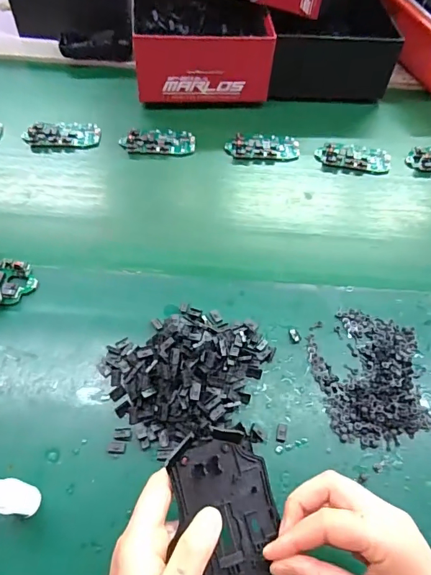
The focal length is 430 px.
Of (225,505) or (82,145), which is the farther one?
(82,145)

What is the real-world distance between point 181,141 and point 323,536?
0.48 m

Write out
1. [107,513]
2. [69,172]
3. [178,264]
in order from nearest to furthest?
1. [107,513]
2. [178,264]
3. [69,172]

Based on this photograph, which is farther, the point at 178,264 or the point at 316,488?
the point at 178,264

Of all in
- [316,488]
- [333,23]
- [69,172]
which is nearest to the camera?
[316,488]

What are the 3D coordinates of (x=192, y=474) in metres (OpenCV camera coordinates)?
(-0.015, 0.127, 0.290)

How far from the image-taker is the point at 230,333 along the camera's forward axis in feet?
1.32

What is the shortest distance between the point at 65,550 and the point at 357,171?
527 millimetres

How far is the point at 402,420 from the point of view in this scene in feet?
1.21

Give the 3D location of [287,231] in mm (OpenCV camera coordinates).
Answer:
(85, -65, 501)

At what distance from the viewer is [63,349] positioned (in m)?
0.39

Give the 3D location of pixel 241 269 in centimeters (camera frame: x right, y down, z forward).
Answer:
(2.8, -2.0, 45.8)

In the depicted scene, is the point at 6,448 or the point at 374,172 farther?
the point at 374,172

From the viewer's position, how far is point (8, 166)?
1.747ft

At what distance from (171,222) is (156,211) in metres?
0.03

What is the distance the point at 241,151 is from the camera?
0.56m

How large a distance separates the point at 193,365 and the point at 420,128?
0.56m

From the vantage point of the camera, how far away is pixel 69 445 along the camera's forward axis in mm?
349

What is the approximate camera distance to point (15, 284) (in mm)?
423

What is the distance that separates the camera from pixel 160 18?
2.237ft

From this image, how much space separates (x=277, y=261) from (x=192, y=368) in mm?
164

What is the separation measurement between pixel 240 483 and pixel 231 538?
33 millimetres

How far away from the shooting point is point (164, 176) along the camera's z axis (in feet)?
1.77
